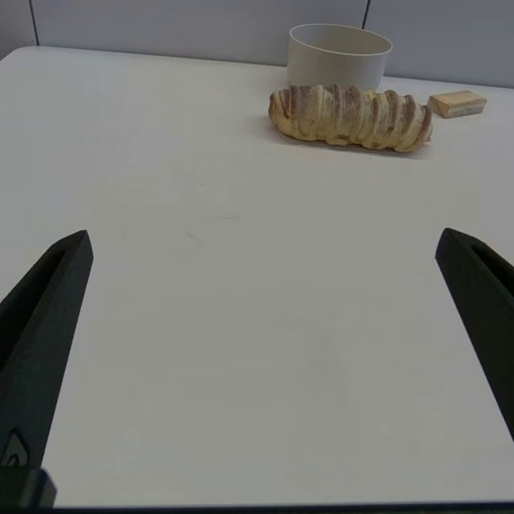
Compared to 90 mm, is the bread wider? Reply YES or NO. NO
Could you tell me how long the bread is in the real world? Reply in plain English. Somewhere around 147 mm.
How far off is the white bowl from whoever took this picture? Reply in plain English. 465 mm.
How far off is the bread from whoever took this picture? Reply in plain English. Depth: 411 mm.
